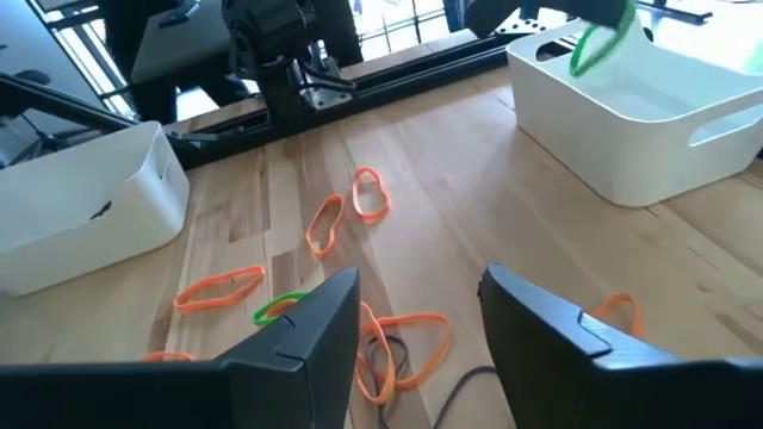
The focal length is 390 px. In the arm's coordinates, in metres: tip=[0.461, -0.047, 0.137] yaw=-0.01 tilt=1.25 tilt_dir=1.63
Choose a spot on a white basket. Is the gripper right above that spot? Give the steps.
White basket: pixel (62, 240)
Going straight down, the gripper lands: below the image
Error right in the image: about -0.335 m
Error up in the image: about 0.185 m
Image right, in the arm's axes = (cos(yaw), sin(yaw)) = (cos(-0.01), sin(-0.01)) = (1.000, -0.010)
Image up, in the arm's axes = (-sin(yaw), cos(yaw)) = (0.010, 1.000)
Move = error right * image right + error up * image up = -0.335 * (1.000, -0.010) + 0.185 * (0.010, 1.000) = (-0.333, 0.188) m
New position = tip + move = (0.461, -0.047) + (-0.333, 0.188) = (0.128, 0.141) m
Distance to move = sqrt((-0.333)^2 + 0.188^2) = 0.382 m
Lined up (within 0.02 m)? 0.382 >= 0.02, so no
